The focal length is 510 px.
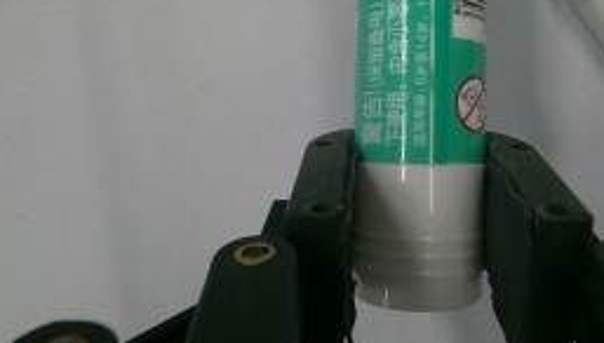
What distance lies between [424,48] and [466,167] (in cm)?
2.2

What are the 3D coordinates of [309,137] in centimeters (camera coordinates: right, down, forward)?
(0.2, -1.0, 14.3)

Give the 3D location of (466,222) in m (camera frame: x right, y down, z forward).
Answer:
(0.029, 0.009, 0.088)

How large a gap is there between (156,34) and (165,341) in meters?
0.11

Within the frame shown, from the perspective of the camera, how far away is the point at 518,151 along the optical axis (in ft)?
0.29

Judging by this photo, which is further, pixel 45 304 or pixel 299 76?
pixel 45 304

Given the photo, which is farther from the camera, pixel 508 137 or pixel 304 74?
pixel 304 74

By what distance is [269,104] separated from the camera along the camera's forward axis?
0.479 ft

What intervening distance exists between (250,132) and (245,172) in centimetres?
1.1

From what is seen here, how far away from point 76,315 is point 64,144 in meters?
0.05

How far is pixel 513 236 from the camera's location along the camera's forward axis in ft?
0.25

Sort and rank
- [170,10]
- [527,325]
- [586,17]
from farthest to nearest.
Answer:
[170,10] → [586,17] → [527,325]

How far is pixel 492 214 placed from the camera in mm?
87

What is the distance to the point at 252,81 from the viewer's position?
0.15 metres

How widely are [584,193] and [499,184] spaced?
0.06m

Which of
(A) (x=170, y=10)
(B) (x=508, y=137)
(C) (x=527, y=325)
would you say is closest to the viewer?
(C) (x=527, y=325)

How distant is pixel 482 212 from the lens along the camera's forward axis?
90 mm

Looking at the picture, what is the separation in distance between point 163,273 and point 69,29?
0.08 meters

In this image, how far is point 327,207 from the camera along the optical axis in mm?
77

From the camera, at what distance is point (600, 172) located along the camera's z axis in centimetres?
12.5

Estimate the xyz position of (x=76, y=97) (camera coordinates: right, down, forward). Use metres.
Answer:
(-0.067, -0.023, 0.160)

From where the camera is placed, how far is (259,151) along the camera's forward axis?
0.15 m

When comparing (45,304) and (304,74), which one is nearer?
(304,74)
